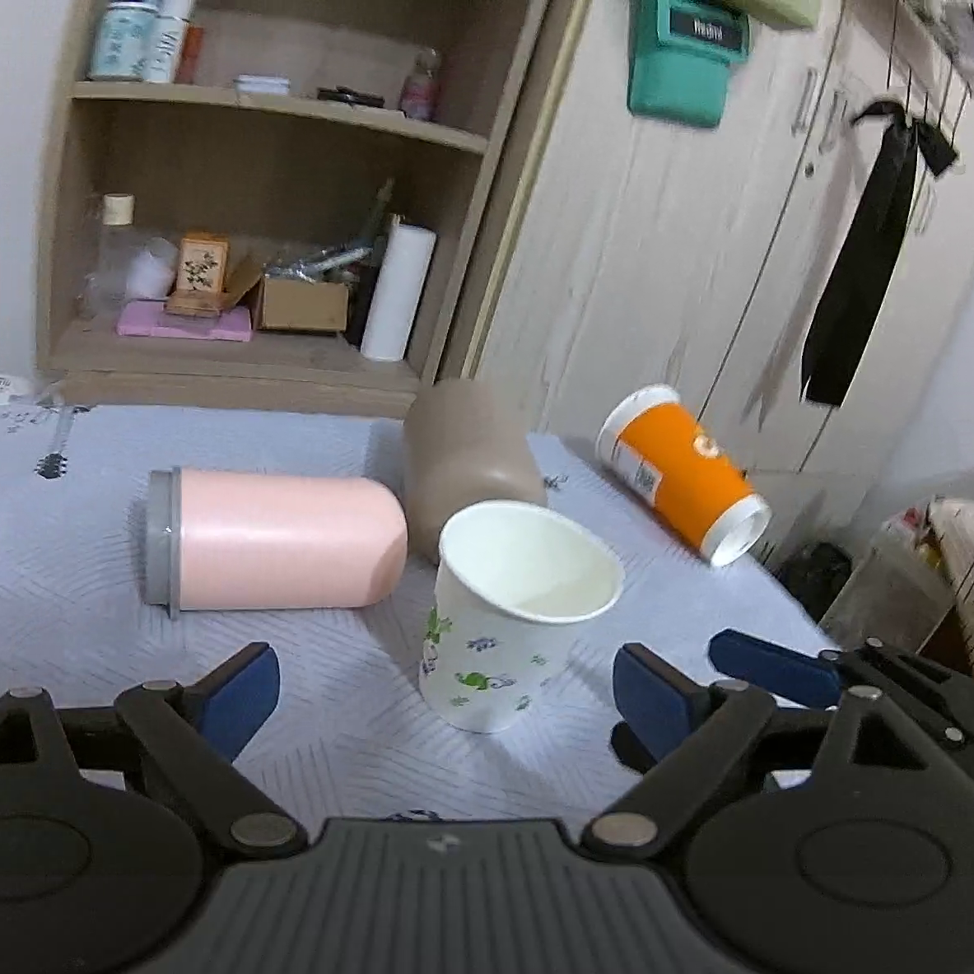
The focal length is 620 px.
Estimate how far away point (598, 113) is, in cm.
54.6
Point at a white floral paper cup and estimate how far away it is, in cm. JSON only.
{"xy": [518, 615], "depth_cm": 20.2}
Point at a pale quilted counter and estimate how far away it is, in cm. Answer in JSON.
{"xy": [21, 578], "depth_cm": 23.7}
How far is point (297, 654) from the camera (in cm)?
25.8
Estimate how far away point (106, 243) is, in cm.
65.1
